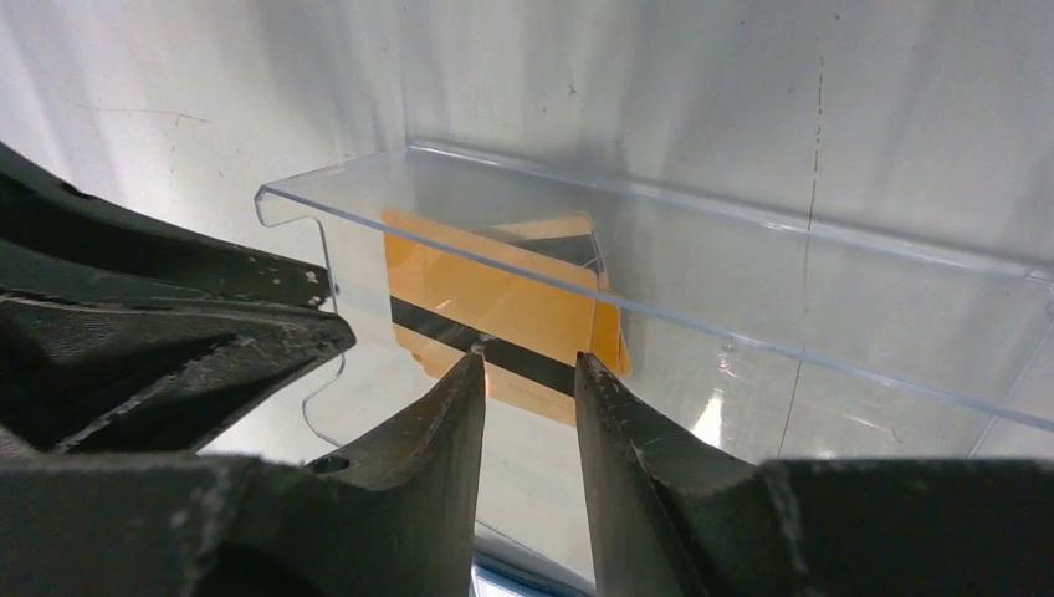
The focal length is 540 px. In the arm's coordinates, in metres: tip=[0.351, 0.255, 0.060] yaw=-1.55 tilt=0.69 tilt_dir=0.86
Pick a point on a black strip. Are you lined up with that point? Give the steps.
Black strip: at (517, 360)
Going straight down, the gripper lands at: (568, 328)
Gap right in the picture ≈ -0.018 m
Gap up in the picture ≈ -0.018 m
Picture right, in the arm's axes = (cos(yaw), sin(yaw)) = (cos(-1.55), sin(-1.55)) = (0.021, -1.000)
Picture up, in the arm's axes = (-sin(yaw), cos(yaw)) = (1.000, 0.021)
Move = gap right × picture right + gap up × picture up = -0.018 × (0.021, -1.000) + (-0.018) × (1.000, 0.021) = (-0.018, 0.018) m
New position = tip + move = (0.351, 0.255) + (-0.018, 0.018) = (0.333, 0.273) m
Length of the move = √((-0.018)² + 0.018²) = 0.025 m
Lined up (within 0.02 m)? 0.025 ≥ 0.02, so no
